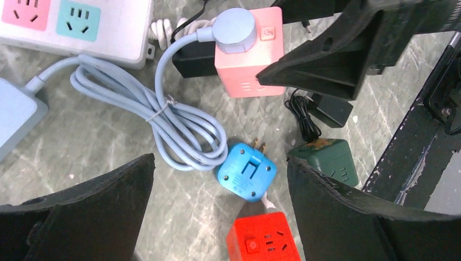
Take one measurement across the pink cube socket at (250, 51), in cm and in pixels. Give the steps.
True size ~ 5.7 cm
Opposite edges: (215, 54), (283, 50)
Size in pixels = sqrt((283 - 215)**2 + (54 - 50)**2) = 68 px
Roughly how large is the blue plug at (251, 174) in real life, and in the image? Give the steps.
True size ~ 6.3 cm
Opposite edges: (226, 159), (269, 185)
Size in pixels = sqrt((269 - 226)**2 + (185 - 159)**2) = 50 px
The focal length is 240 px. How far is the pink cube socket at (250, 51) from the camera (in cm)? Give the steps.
Distance from the camera = focal length * true size / size in pixels = 240 * 5.7 / 68 = 20.1 cm
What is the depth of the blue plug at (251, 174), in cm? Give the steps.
Distance from the camera = focal length * true size / size in pixels = 240 * 6.3 / 50 = 30.2 cm
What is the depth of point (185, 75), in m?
0.255
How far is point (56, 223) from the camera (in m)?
0.065
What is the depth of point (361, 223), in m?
0.064
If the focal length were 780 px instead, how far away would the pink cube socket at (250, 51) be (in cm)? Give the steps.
Distance from the camera = focal length * true size / size in pixels = 780 * 5.7 / 68 = 65.4 cm
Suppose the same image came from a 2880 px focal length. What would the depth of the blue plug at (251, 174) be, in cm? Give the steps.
Distance from the camera = focal length * true size / size in pixels = 2880 * 6.3 / 50 = 362.9 cm
